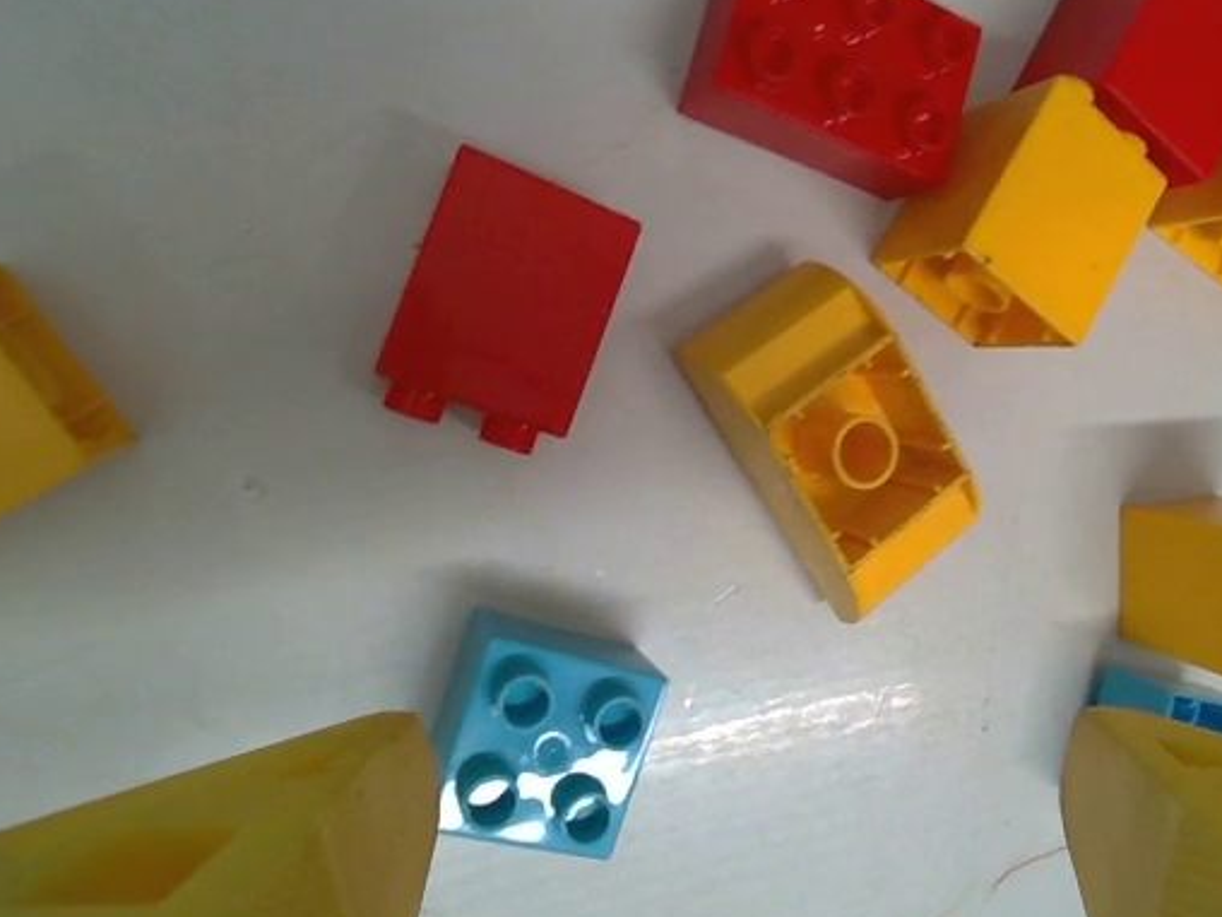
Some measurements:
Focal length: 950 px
<question>is the red block @ [831, 66] down or up from the small blue brick @ [547, 720] in the frame</question>
<answer>Up</answer>
<question>To bring the red block @ [831, 66] to the yellow brick @ [1016, 246], should the robot move it toward the left or the right side of the image?</question>
<answer>Right</answer>
<question>Which direction, right or left, gets the small blue brick @ [547, 720] over to the yellow brick @ [1016, 246]?</question>
<answer>Right</answer>
<question>On screen, relative to the red block @ [831, 66], is the yellow brick @ [1016, 246] up or down?</question>
<answer>Down</answer>
<question>Is the width of the yellow brick @ [1016, 246] smaller than 0.06 meters? (Y/N)</question>
<answer>Y</answer>
